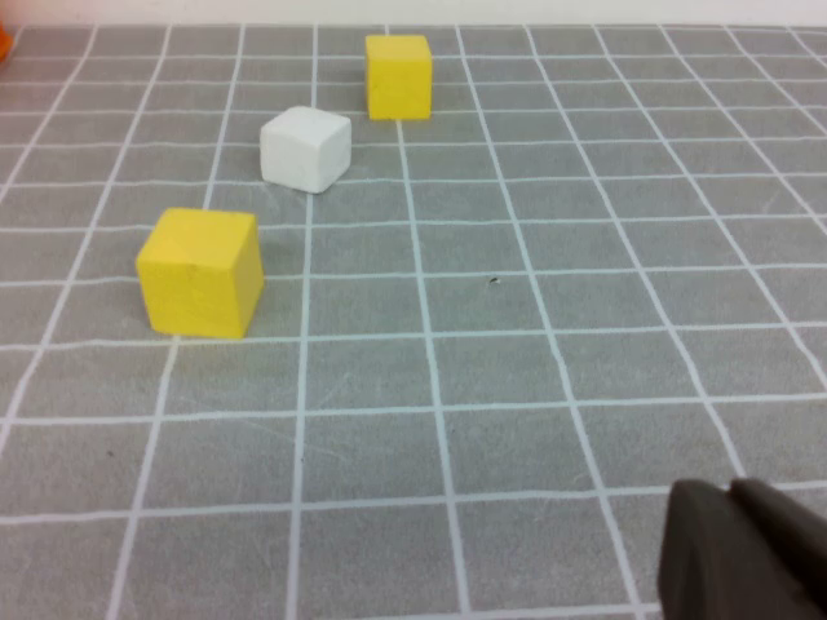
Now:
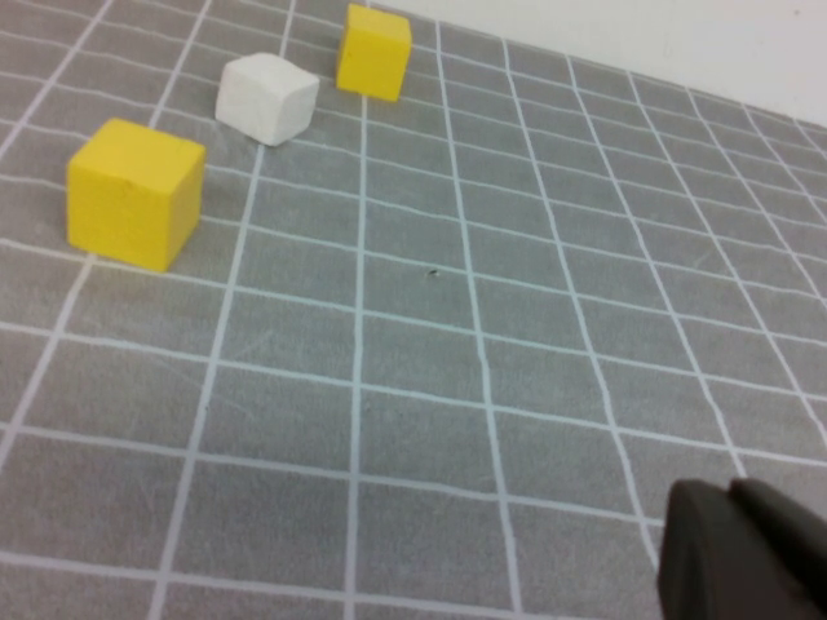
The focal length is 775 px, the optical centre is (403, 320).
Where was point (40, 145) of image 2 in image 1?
[112, 244]
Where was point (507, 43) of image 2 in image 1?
[530, 28]
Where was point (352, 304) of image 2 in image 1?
[420, 329]
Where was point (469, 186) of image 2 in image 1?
[516, 184]
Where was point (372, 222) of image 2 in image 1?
[426, 244]
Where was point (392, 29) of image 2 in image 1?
[410, 50]
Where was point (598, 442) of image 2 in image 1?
[691, 416]
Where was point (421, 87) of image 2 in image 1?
[452, 96]
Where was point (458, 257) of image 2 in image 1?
[516, 259]
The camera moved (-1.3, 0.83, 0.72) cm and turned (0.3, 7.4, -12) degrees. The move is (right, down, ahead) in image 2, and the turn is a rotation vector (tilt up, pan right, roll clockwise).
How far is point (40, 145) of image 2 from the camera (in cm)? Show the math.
Same point in image 1: (112, 244)
Lens distortion: small
Without the rotation = (112, 244) rotated by (-0.3, -7.4, 12) degrees = (16, 171)
Disparity in y = 171 - 145 = 26 px
Pixels from centre = 171 - 320 = -149 px
Depth = (focal length × move down - pixels from centre × move ahead) / disparity = (775 × 0.83 - (-149) × 0.72) / 26 = (643.25 - (-107.28)) / 26 = 750.53 / 26 = 28.9 cm
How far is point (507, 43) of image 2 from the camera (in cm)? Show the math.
Same point in image 1: (530, 28)
Lens distortion: small
Without the rotation = (530, 28) rotated by (-0.3, -7.4, 12) degrees = (485, 59)
Disparity in x = 485 - 507 = -22 px
Pixels from centre = 485 - 403 = 82 px
Depth = (focal length × move right - pixels from centre × move ahead) / disparity = (775 × (-1.3) - 82 × 0.72) / (-22) = (-1007.5 - 59.04) / (-22) = -1066.54 / (-22) = 48.5 cm
